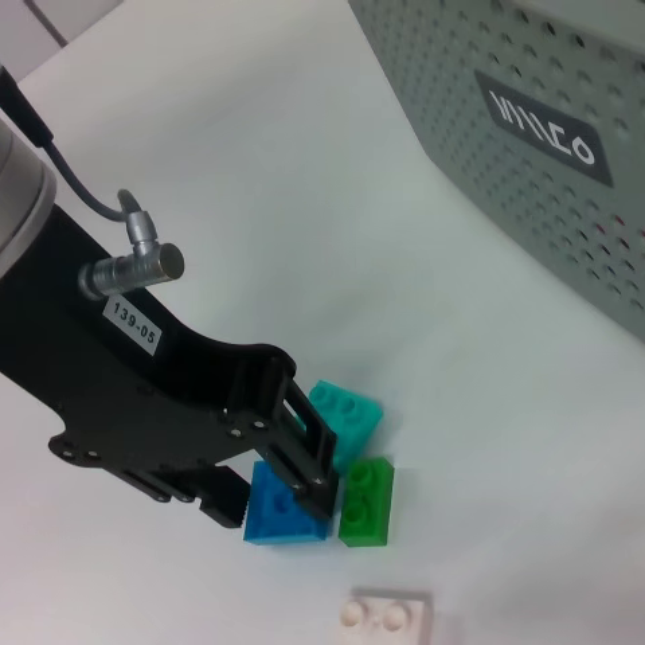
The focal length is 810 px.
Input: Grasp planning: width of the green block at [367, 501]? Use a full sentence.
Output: The real-world width of the green block at [367, 501] is close to 0.018 m.
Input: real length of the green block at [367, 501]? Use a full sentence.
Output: The true length of the green block at [367, 501], not its pixel size, is 0.032 m.
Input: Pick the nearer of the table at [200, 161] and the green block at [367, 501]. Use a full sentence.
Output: Of the green block at [367, 501] and the table, the one nearer the lens is the green block.
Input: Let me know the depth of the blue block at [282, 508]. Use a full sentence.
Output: The distance between the lens and the blue block at [282, 508] is 0.307 m.
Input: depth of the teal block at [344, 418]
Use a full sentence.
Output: The teal block at [344, 418] lies at roughly 0.323 m from the camera.
